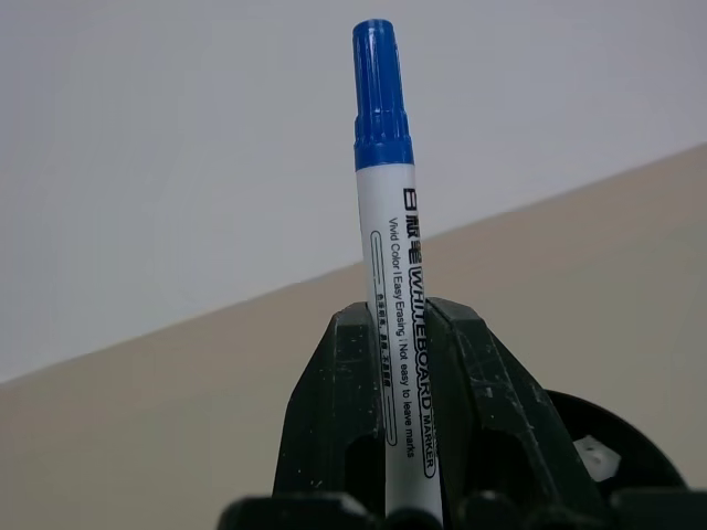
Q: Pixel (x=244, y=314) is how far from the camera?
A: 46.8 centimeters
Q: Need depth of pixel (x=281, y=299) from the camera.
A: 47.5 centimeters
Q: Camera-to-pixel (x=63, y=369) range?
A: 46.7 centimeters
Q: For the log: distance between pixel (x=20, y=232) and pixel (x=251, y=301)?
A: 25.3 centimeters
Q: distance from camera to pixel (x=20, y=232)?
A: 45.5 centimeters
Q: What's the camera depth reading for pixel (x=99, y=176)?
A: 45.2 centimeters
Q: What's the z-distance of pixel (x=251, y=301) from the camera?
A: 48.2 centimeters
